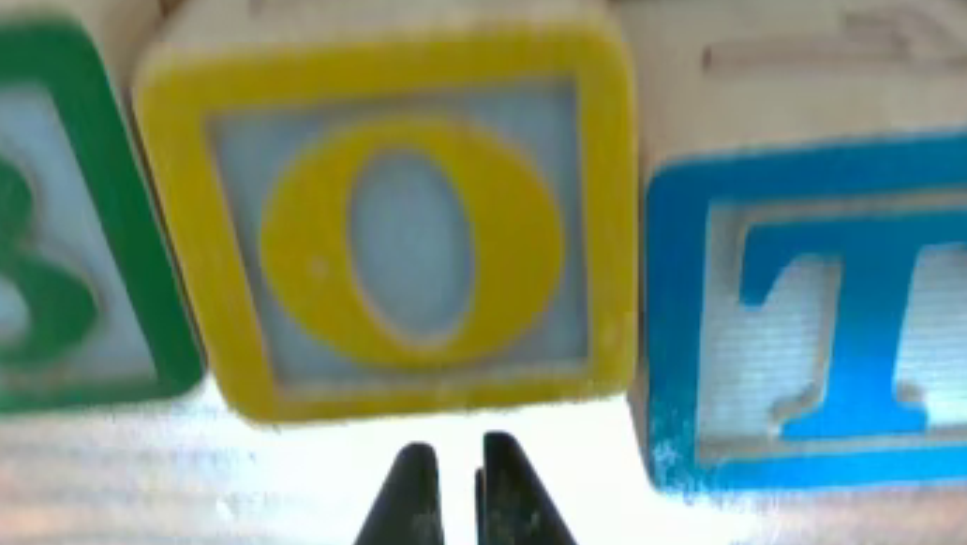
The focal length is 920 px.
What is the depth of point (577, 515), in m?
0.114
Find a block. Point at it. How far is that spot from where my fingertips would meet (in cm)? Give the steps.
Where the fingertips would meet: at (430, 519), depth ~ 9.5 cm
Block: at (389, 80), depth ~ 5.3 cm
Forward = object depth - fingertip depth = 5.3 - 9.5 = -4.2 cm
Right of the fingertips ~ -0.2 cm
Down from the fingertips ~ -4.1 cm
Straight-line distance = sqrt(forward**2 + right**2 + down**2) = sqrt((-4.2)**2 + (-0.2)**2 + (-4.1)**2) = 5.9 cm
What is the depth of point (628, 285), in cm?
6.0
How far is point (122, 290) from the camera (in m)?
0.062
